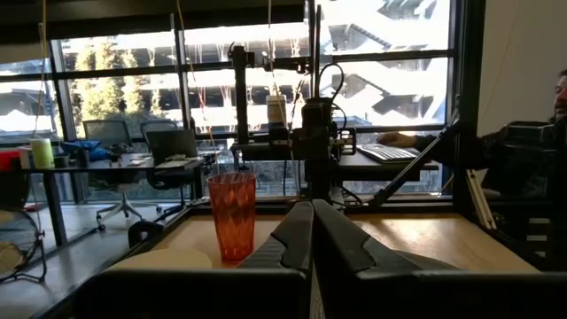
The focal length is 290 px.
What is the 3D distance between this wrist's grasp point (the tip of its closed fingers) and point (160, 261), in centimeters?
50.2

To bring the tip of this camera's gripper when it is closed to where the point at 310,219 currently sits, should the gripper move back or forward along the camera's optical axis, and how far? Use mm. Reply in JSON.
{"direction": "back", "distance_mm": 25}

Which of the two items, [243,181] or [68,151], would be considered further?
[68,151]

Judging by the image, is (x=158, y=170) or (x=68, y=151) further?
(x=68, y=151)

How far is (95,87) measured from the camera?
3.363m

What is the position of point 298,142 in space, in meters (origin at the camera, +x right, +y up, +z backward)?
(0.024, 0.041, -0.592)

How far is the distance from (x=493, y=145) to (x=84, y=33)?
3.955m

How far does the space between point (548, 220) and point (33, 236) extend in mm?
3059

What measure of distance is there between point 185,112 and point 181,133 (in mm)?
1149

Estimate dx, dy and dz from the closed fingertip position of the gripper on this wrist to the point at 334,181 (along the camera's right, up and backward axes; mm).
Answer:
(136, -38, -766)

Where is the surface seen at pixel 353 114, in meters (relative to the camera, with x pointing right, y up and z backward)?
(0.747, 0.526, -3.173)

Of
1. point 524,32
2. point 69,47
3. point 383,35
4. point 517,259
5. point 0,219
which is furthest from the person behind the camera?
point 69,47

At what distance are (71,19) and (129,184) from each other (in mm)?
1874

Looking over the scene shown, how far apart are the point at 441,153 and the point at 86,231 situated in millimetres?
3182

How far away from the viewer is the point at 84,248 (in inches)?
96.11

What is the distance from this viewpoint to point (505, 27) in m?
1.847

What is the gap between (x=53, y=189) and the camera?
246.4 centimetres

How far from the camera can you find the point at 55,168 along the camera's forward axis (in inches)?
81.29

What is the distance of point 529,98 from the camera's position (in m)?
1.904

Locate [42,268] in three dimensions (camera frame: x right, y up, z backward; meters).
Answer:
(-1.816, -0.786, -2.113)

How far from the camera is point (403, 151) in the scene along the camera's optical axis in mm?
1115

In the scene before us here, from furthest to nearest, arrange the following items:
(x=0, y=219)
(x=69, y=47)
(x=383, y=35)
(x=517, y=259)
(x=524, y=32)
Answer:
(x=69, y=47) > (x=383, y=35) > (x=0, y=219) > (x=524, y=32) > (x=517, y=259)

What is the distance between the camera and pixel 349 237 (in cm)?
7.3

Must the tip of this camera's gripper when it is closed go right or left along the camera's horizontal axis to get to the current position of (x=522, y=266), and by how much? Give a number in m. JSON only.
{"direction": "right", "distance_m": 0.385}

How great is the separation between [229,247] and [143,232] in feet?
0.804

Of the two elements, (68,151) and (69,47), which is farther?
(69,47)

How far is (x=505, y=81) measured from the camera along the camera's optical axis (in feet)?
6.262
